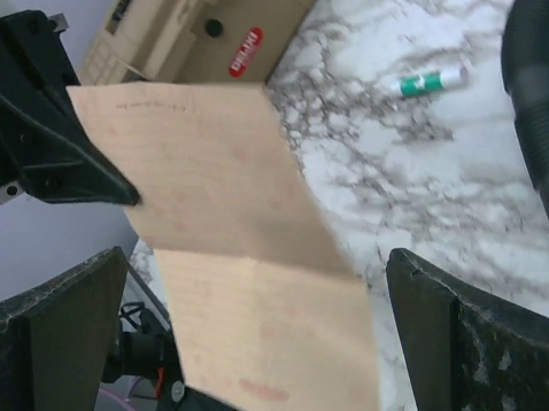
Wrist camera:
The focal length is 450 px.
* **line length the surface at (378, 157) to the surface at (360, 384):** 0.325 meters
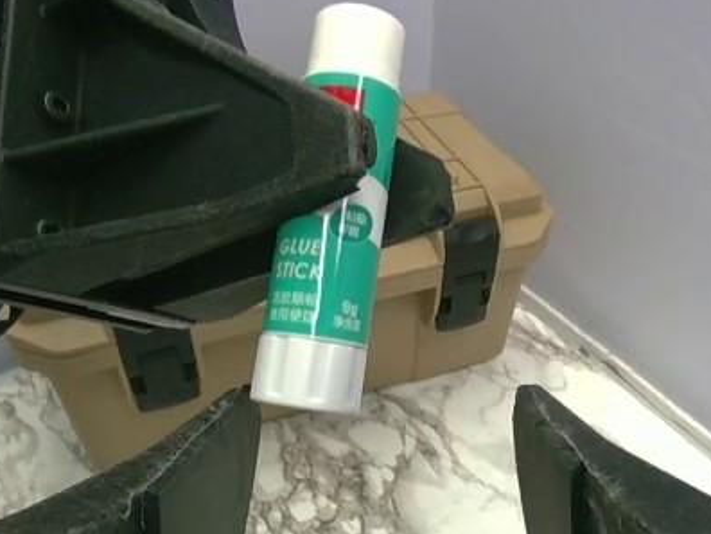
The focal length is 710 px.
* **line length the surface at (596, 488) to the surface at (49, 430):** 0.676 meters
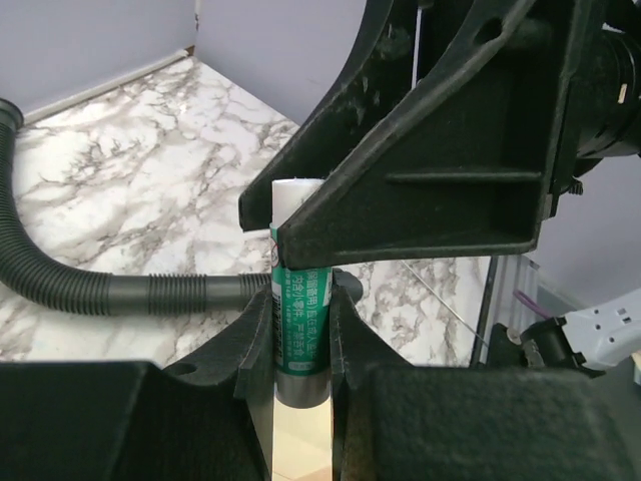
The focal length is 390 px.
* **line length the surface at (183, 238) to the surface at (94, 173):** 0.153 meters
